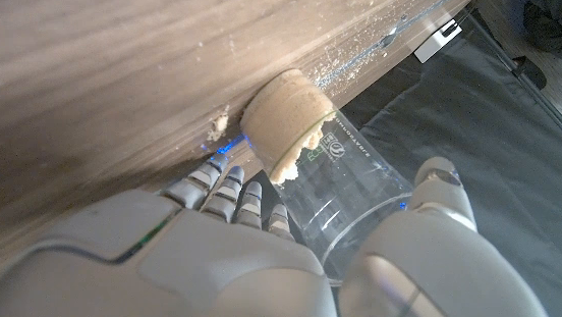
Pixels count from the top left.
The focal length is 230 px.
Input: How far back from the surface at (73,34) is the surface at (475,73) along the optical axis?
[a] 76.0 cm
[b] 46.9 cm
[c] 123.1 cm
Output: [a]
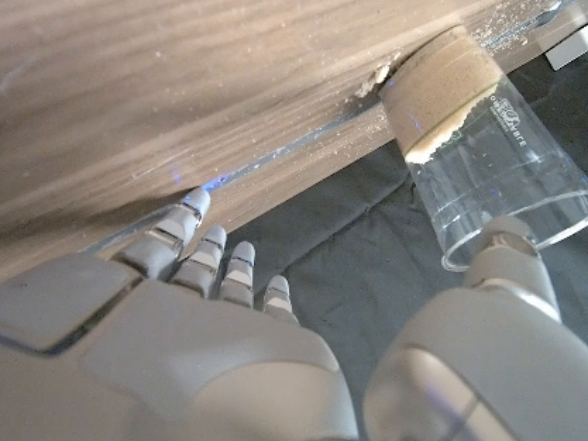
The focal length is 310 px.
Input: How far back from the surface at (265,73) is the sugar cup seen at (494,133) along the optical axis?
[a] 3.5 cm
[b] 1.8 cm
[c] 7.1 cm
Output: [c]
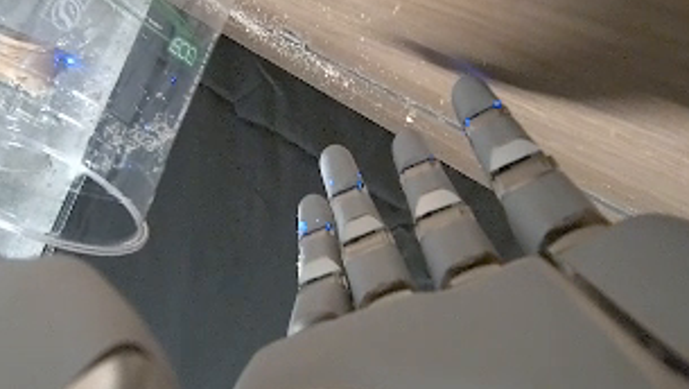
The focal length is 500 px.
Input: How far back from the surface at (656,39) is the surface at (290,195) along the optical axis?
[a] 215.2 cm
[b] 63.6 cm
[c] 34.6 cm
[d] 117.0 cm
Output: [b]
